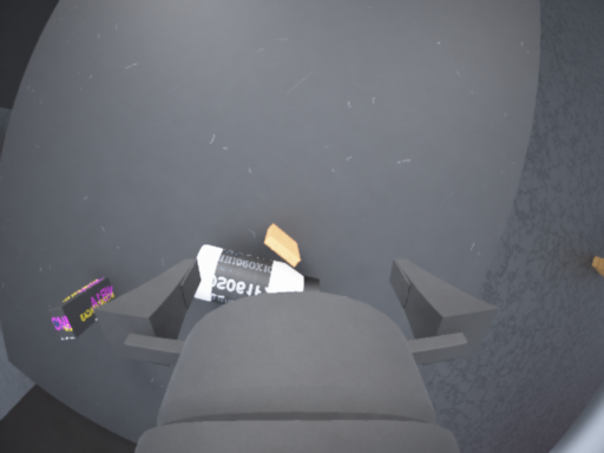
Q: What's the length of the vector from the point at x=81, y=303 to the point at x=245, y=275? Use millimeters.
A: 151
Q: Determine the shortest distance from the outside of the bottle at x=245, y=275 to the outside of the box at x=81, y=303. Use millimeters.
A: 101
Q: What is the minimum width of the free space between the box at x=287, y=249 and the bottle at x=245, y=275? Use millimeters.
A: 9
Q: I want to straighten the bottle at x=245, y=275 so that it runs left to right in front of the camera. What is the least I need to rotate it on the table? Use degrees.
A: 14
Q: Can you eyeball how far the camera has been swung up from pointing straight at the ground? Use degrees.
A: 11
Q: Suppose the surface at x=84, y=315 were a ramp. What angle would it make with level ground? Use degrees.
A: 90
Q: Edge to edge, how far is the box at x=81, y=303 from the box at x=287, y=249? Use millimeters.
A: 171
